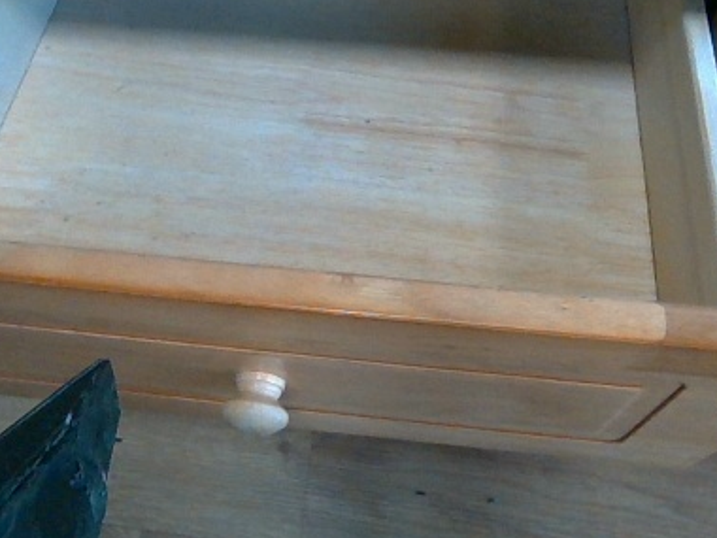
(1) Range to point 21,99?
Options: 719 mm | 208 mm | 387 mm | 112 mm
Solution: 387 mm
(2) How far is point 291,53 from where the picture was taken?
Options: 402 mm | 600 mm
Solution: 402 mm
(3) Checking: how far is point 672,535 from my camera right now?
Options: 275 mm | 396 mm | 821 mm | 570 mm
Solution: 570 mm
